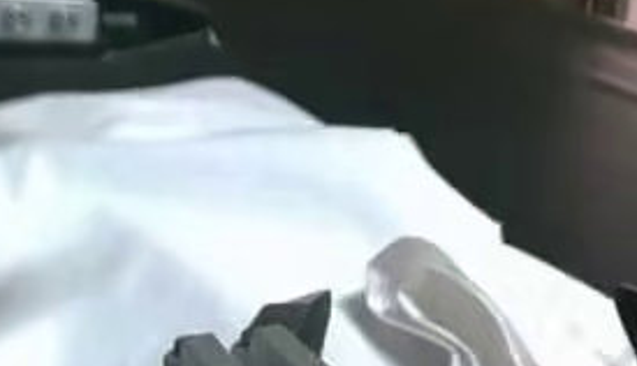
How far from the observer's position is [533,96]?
49.8 cm

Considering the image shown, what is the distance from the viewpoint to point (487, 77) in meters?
0.524

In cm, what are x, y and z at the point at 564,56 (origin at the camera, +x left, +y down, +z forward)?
(-18.6, -9.6, 55.5)

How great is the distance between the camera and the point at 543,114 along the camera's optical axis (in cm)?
47.5

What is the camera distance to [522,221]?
37.9 centimetres

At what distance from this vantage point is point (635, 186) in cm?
40.2

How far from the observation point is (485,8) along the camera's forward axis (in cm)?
64.7

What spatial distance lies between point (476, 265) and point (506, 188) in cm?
10.2

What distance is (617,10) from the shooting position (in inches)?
41.56

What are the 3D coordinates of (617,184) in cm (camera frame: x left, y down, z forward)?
(-16.6, 0.1, 40.5)

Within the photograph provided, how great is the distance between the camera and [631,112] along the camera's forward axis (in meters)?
0.475

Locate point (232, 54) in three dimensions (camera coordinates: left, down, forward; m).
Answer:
(0.060, -0.093, 0.559)

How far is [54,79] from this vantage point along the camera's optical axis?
1.701 ft
